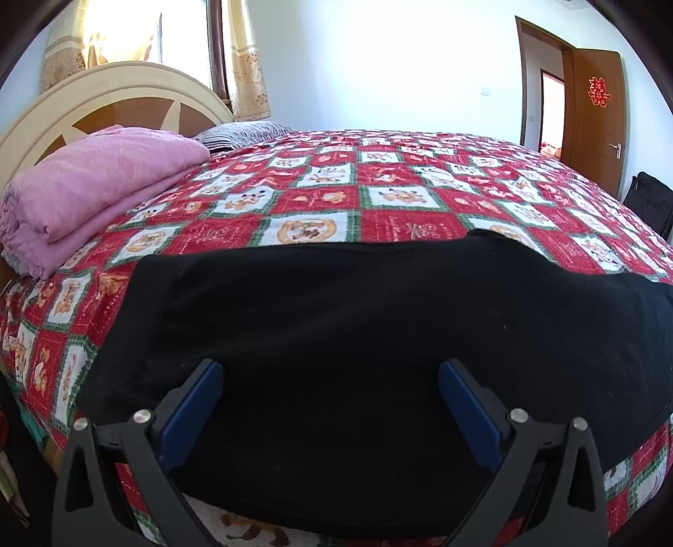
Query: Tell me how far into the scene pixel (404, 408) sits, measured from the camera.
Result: 93 mm.
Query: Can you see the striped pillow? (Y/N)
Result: Y.
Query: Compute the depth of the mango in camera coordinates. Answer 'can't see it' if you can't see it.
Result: can't see it
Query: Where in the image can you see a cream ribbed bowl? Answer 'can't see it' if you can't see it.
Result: can't see it
